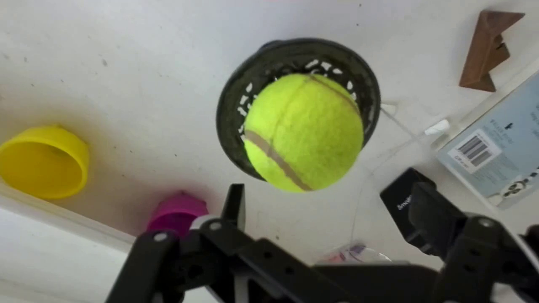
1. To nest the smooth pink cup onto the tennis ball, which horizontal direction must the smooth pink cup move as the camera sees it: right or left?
Right
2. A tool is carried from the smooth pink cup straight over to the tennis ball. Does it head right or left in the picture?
Right
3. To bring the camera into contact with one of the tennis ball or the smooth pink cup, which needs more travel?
The smooth pink cup
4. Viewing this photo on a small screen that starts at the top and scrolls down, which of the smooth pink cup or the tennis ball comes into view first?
The tennis ball
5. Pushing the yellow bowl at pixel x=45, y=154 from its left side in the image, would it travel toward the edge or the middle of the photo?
The middle
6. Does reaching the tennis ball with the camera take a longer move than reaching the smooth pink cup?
No
